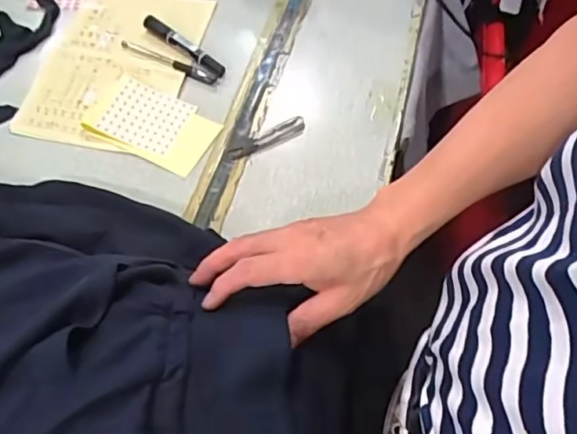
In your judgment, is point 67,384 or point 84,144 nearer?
point 67,384

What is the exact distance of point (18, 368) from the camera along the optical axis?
0.336 metres

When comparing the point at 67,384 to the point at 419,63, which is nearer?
the point at 67,384

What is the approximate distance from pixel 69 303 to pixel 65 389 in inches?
2.44

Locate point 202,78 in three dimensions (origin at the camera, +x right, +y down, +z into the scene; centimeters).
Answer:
(-11.2, -18.0, 73.1)

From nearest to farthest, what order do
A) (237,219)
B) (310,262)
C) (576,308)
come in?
(576,308)
(310,262)
(237,219)

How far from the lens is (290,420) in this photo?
14.85 inches

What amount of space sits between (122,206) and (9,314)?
0.256 m

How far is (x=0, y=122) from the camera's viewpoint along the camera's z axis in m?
0.693

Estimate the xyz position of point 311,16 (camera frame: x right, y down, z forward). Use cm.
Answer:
(3.3, -29.1, 82.2)

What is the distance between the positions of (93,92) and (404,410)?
538 mm

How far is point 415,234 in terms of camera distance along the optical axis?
1.397ft

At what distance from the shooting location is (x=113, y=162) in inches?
25.93

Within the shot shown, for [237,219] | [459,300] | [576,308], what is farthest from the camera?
[237,219]

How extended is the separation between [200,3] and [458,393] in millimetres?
675

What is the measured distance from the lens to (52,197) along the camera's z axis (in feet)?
1.938

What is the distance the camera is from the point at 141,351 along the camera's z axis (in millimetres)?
364

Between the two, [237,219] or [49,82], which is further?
[49,82]

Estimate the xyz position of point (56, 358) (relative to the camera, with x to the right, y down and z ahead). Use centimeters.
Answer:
(-14.4, 8.8, 34.5)

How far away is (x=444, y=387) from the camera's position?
34.0cm

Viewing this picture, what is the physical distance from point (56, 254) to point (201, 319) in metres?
0.128

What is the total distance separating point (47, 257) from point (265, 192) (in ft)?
0.914

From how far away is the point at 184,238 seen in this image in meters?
0.585
